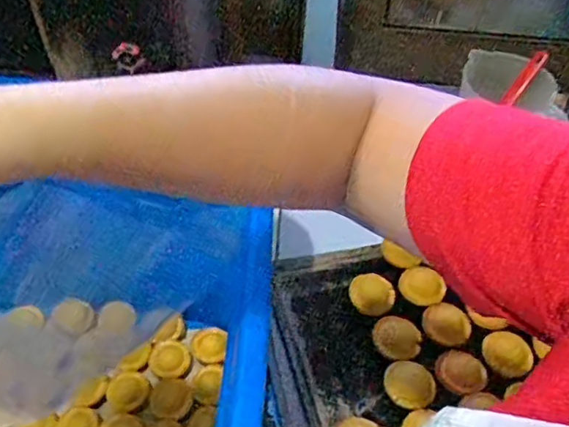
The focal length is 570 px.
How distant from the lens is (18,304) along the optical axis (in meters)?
0.901

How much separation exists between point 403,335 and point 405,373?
5.9 cm

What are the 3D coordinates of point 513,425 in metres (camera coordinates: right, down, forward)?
(0.101, 0.094, 0.254)

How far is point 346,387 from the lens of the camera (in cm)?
74.7

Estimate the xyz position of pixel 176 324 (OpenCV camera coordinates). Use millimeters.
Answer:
(-174, 179, 926)

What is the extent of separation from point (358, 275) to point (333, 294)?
1.83 inches

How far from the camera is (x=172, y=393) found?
0.862 meters

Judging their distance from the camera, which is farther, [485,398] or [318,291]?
[318,291]

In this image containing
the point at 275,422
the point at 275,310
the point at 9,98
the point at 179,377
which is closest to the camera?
the point at 9,98

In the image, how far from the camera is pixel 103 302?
928mm

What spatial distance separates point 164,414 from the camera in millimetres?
850

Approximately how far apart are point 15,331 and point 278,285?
1.416 feet

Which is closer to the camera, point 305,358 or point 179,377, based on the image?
point 305,358

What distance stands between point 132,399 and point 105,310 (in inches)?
5.95

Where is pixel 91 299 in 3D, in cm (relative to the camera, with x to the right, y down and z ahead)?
(-31.4, 14.1, 92.8)

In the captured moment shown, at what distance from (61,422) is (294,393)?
1.210 ft

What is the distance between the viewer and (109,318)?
93.7cm

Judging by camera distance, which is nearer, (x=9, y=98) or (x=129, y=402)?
(x=9, y=98)

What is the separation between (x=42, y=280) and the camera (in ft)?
2.963

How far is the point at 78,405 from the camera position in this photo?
863 millimetres

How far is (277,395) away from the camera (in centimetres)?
72.9

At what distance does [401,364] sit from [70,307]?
20.86 inches

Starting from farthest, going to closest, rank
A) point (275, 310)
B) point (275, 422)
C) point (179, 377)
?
point (179, 377) > point (275, 310) > point (275, 422)
